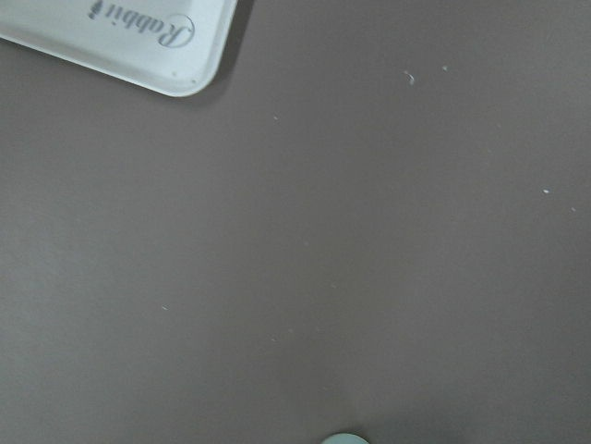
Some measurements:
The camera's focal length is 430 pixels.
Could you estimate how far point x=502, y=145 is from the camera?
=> I'd say 34.5 cm.
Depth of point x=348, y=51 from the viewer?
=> Somewhere near 33.8 cm.
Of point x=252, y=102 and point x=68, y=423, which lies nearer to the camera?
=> Point x=252, y=102, by the look of it.
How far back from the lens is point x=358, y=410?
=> Its depth is about 41.9 cm.
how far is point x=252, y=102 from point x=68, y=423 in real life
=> approx 38.9 cm
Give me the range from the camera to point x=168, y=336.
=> 41.7 cm, roughly.
